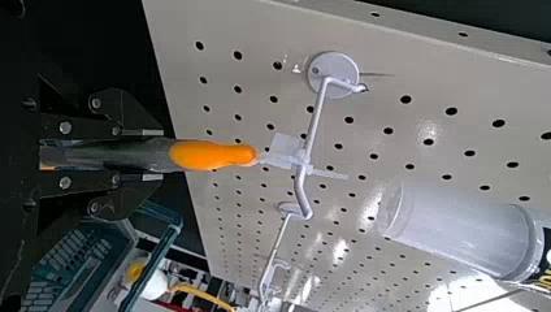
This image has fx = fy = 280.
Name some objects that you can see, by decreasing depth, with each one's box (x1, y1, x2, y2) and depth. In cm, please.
- white pegboard hook: [294, 52, 366, 220], 18.1 cm
- clear plastic cylinder: [378, 181, 538, 281], 11.0 cm

